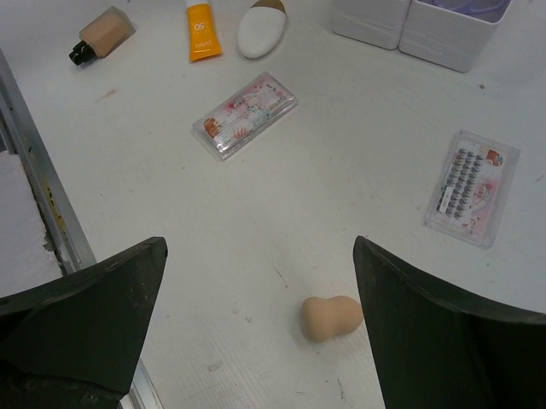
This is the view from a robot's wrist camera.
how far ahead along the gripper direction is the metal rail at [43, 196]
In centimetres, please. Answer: 18.7 centimeters
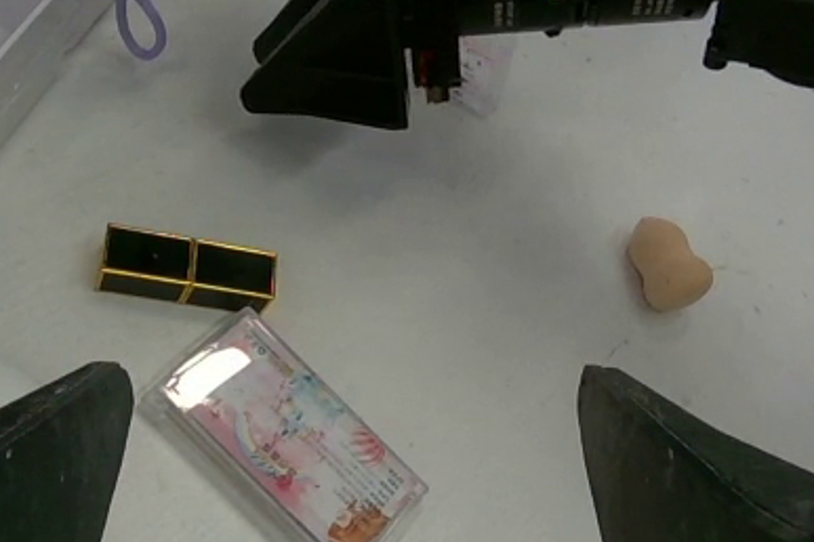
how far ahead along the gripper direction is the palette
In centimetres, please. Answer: 8.6 centimeters
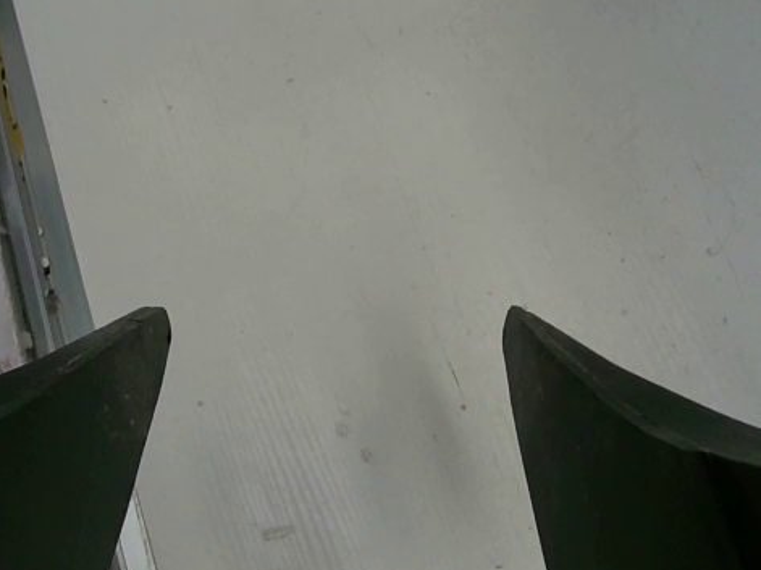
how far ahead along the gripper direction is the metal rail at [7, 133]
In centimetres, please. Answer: 19.3 centimeters
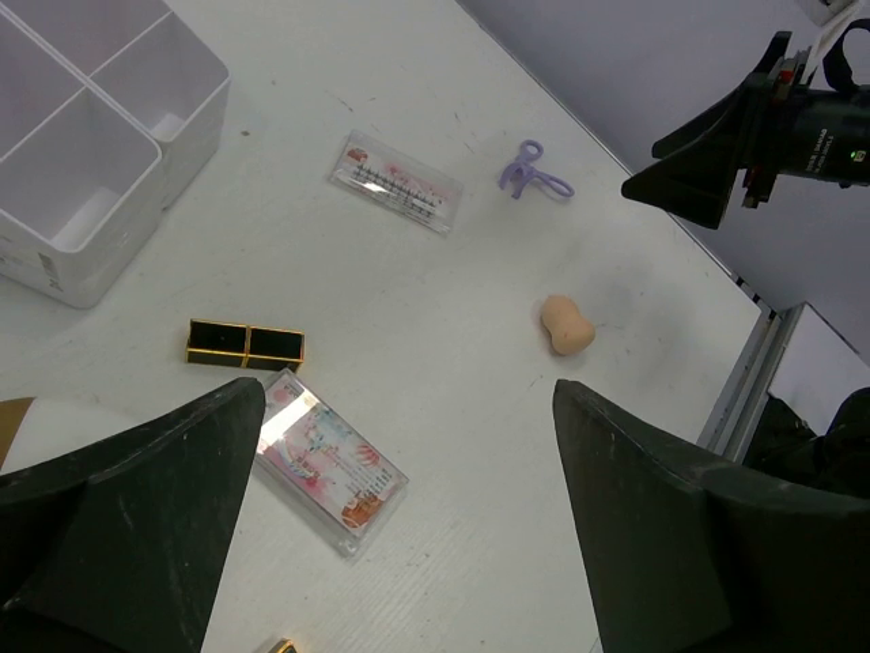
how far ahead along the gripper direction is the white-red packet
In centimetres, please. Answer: 34.4 centimeters
